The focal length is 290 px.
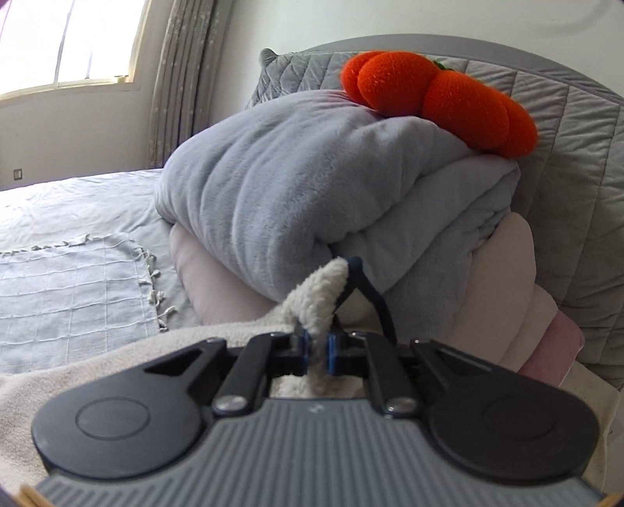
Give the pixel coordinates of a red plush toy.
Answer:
(441, 98)

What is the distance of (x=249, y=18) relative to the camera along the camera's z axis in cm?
143.7

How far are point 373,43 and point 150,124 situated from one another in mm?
1669

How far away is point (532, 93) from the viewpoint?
44.7 centimetres

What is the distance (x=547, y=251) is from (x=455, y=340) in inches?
17.99

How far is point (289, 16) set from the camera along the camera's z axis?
112.5 centimetres

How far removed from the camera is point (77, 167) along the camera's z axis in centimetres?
153.7

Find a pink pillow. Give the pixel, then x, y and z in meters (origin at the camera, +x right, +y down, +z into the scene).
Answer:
(495,289), at (0.188, 0.037, 0.258)

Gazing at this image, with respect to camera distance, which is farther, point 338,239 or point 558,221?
point 558,221

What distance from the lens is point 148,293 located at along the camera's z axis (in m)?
0.430

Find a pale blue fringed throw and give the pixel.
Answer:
(66, 293)

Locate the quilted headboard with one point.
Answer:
(566, 164)

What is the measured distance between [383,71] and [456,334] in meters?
0.353

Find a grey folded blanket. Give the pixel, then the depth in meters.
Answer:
(312, 187), 0.187 meters

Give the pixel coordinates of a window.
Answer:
(66, 39)

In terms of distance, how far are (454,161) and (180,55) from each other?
2.148m

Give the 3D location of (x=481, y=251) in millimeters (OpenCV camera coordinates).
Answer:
(178, -2, 273)

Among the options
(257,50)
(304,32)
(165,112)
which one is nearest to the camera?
(304,32)

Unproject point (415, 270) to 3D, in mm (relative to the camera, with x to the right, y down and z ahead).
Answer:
(82, 14, 226)

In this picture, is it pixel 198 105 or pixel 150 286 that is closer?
pixel 150 286

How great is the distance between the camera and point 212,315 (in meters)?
0.354

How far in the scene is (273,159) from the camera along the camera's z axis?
225mm

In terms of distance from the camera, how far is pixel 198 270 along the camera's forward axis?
1.309 ft
